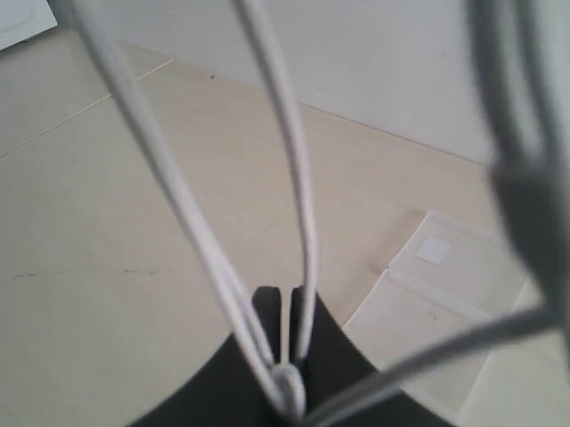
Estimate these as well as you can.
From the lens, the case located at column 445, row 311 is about 15.8 inches away.
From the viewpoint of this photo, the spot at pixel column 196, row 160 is 24.2 inches away.
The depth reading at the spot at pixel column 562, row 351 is 14.3 inches.
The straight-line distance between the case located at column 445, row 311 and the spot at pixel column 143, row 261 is 12.5 inches.
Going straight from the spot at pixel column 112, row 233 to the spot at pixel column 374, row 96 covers 14.8 inches.
